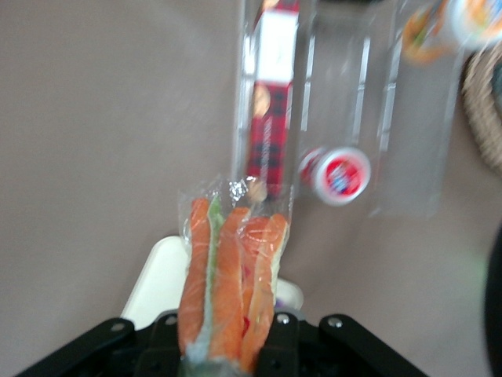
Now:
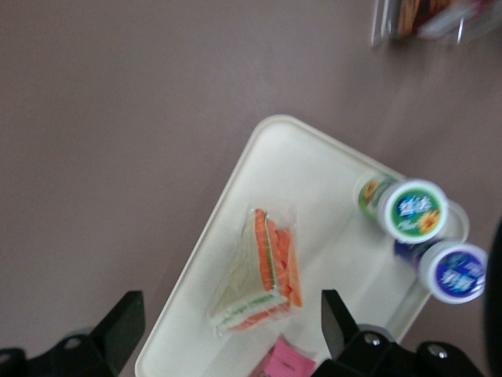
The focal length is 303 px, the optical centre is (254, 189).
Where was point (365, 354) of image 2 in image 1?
on the gripper
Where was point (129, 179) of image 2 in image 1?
[67, 279]
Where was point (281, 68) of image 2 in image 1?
[171, 201]
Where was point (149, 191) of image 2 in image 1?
[82, 286]
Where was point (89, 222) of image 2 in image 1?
[37, 311]
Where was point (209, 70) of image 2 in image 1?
[119, 204]
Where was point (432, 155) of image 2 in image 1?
hidden
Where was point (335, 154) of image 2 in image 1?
hidden
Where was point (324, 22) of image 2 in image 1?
[199, 170]
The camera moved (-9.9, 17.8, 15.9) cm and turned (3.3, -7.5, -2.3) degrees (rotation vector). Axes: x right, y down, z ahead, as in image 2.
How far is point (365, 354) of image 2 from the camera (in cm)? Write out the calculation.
Same point in image 1: it moves with the camera, so can't triangulate
Depth ≈ 8.8 cm
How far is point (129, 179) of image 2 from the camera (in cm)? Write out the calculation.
Same point in image 1: (67, 279)
Lens distortion: small
Without the rotation = (67, 279) rotated by (-3.3, 7.5, 2.3) degrees = (112, 285)
Shift in y = 285 - 179 = 106 px
Pixels from centre = 285 - 189 = 96 px
Depth = (focal length * move down - pixels from centre * move ahead) / shift = (303 * 17.8 - 96 * 15.9) / 106 = (5393.4 - 1526.4) / 106 = 3867 / 106 = 36.5 cm
